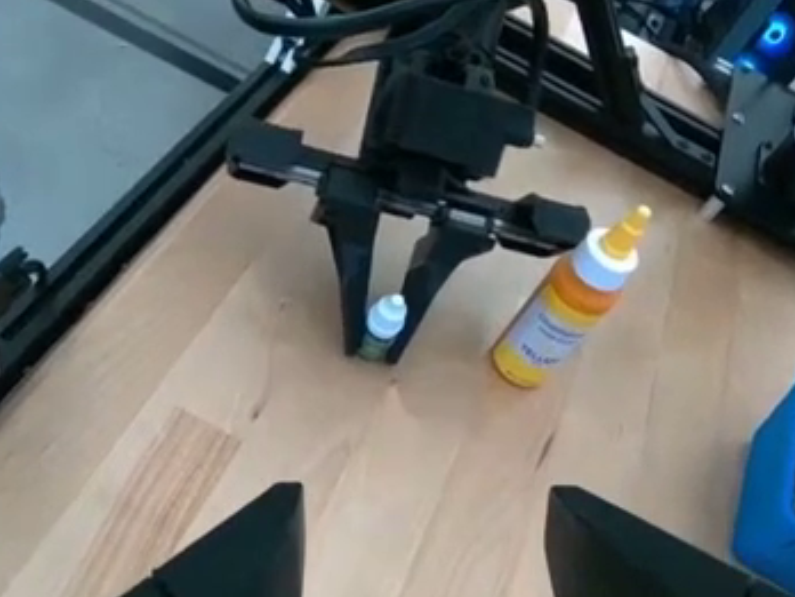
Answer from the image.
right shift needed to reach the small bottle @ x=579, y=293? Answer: Yep
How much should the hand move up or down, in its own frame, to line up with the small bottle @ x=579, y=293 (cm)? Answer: The TCP, moving up or down in the gripper frame to center on the small bottle @ x=579, y=293, needs to go 2.4 cm down.
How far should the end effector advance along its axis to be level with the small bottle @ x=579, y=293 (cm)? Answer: The forward offset of the small bottle @ x=579, y=293 from the gripper's fingertips along the tool axis is 24.7 cm.
